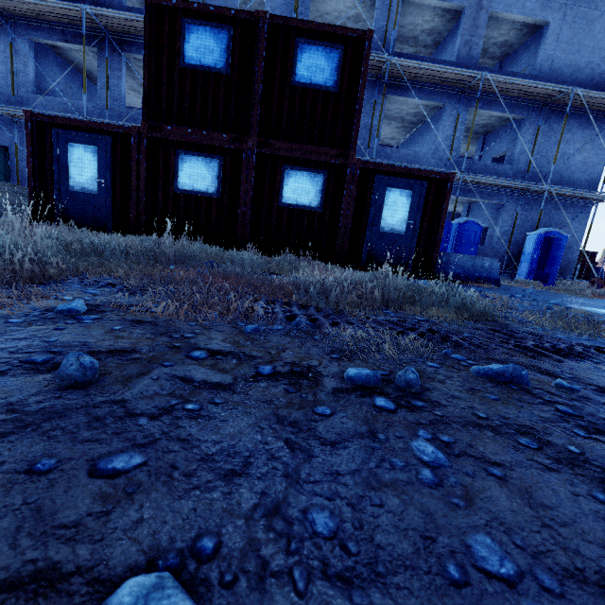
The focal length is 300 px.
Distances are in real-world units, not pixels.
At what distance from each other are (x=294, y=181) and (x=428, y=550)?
7.44 metres

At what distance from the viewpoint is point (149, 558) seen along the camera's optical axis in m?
0.50

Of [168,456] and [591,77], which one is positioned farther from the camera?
[591,77]

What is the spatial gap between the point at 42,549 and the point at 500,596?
76cm

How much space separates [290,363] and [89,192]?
319 inches

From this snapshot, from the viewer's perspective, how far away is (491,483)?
0.77 metres

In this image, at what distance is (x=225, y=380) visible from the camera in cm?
113

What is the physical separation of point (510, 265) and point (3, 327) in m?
19.3

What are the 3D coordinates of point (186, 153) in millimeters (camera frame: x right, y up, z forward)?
(-2671, 3434, 6977)

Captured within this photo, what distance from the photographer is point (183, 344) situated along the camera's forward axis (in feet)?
4.69

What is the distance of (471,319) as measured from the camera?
2.99 m

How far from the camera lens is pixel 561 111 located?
47.8 ft

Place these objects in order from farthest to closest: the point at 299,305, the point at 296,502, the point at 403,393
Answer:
the point at 299,305 > the point at 403,393 > the point at 296,502

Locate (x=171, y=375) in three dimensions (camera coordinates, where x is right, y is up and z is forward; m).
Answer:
(-0.48, -0.27, 1.12)

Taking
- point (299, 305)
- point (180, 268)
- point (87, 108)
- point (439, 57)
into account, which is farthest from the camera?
point (439, 57)

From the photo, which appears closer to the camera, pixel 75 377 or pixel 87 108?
pixel 75 377

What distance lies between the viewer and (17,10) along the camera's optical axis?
1240 cm

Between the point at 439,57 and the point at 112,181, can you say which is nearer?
the point at 112,181

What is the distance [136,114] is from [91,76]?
6822mm

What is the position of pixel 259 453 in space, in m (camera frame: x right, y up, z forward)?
(-0.11, -0.39, 0.78)

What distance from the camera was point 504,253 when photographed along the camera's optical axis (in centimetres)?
1584

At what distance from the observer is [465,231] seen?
12.7m

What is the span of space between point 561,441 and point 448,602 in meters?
0.81
